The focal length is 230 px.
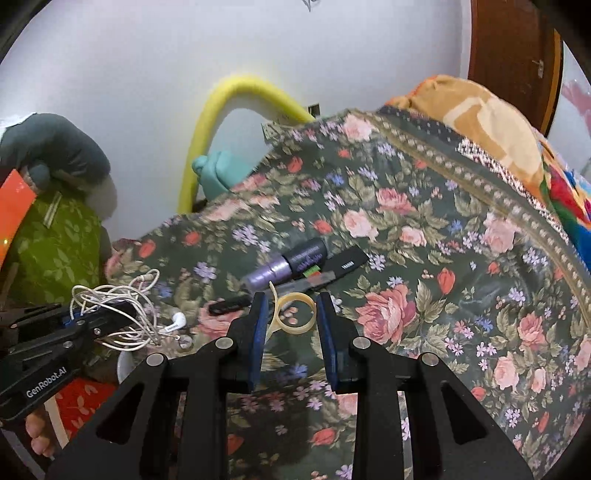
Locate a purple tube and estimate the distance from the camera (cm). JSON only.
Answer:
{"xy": [287, 264], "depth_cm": 21.9}

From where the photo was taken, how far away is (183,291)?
0.772 ft

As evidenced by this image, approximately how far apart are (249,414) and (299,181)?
28.8 cm

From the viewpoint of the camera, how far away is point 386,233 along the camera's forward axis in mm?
257

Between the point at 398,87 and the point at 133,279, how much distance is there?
67.14 inches

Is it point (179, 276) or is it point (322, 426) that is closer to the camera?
point (322, 426)

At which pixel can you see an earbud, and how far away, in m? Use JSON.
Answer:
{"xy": [177, 321], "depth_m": 0.208}

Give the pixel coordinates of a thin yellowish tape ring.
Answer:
(296, 314)

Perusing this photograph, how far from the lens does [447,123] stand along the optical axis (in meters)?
0.293

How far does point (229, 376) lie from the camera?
6.4 centimetres

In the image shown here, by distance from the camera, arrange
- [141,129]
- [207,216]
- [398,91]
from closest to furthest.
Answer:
[207,216] → [141,129] → [398,91]

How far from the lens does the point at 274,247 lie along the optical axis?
246 millimetres

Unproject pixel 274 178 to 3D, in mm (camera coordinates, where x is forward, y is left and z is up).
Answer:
(331, 20, 99)

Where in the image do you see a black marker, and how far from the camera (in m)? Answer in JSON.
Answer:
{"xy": [228, 305], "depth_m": 0.216}

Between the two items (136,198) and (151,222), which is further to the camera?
(151,222)

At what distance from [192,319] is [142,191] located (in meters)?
0.785

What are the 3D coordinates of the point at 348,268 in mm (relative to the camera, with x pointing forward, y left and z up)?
(226, -61, -25)

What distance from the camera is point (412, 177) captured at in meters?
0.295

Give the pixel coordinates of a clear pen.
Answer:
(306, 283)

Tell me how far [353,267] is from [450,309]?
0.122m

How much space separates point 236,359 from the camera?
2.78 inches

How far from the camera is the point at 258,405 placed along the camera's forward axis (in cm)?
16.1
